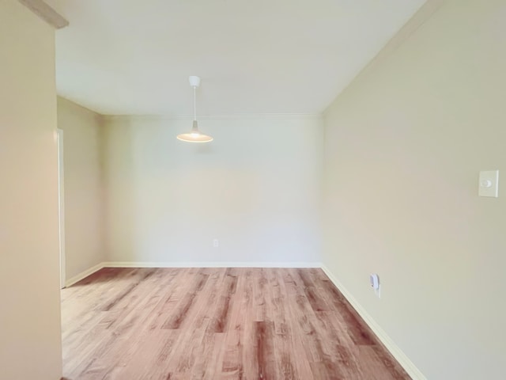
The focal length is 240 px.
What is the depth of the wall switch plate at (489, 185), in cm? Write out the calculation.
Opposite edges: (488, 170), (488, 197)
Real span ≈ 12.4 cm
Span in pixels = 197 − 170 = 27 px
Depth = focal length × real span ÷ span in pixels = 240 × 12.4 ÷ 27 = 110.2 cm
